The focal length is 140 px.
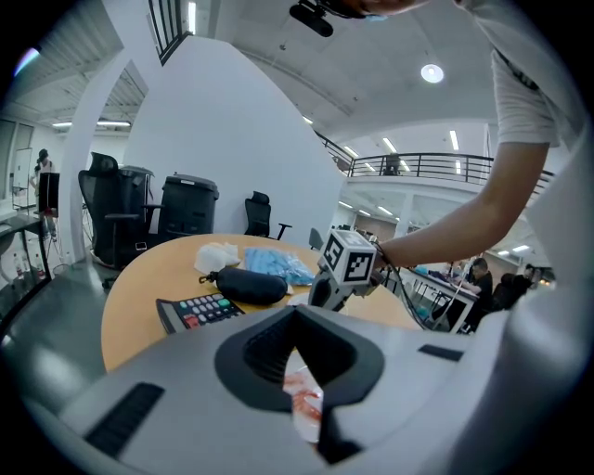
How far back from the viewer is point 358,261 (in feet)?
0.70

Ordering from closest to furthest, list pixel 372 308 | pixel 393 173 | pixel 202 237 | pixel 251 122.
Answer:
pixel 372 308
pixel 202 237
pixel 251 122
pixel 393 173

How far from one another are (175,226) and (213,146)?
118.2cm

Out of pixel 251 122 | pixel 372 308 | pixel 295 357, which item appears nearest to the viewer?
pixel 295 357

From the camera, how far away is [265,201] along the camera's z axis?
213.9cm

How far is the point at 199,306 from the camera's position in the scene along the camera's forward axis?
205 millimetres

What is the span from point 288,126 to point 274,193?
1.20 m

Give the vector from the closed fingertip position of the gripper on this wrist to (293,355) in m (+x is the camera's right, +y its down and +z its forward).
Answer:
(-0.012, 0.141, 0.077)

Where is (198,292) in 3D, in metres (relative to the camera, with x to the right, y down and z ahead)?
(-0.221, 0.126, 0.265)

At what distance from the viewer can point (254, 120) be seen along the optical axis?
5.525 ft

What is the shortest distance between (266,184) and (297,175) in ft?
2.06

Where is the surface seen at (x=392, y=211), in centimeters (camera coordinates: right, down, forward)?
(356.9, -92.7, 456.3)

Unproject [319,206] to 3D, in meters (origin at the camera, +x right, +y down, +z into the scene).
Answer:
(0.511, -0.660, 2.954)

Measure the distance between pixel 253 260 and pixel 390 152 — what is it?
17.851ft

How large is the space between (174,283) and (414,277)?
181.4 centimetres

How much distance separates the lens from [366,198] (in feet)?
15.33

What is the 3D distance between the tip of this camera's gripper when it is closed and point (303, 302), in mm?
264

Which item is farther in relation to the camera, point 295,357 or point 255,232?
point 255,232

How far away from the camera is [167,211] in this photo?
1.05m

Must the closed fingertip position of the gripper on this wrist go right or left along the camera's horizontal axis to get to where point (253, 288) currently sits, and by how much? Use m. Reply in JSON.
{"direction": "left", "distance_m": 0.099}

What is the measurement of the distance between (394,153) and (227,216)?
4856mm

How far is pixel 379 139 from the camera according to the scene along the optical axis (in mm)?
3585

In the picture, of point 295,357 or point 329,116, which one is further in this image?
point 329,116

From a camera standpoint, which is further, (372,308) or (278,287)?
(372,308)

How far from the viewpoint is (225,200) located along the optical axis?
1824mm

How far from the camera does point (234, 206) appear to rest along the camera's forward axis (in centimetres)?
192.3

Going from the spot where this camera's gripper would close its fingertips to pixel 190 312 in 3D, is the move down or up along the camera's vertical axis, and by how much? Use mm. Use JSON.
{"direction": "down", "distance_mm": 72}
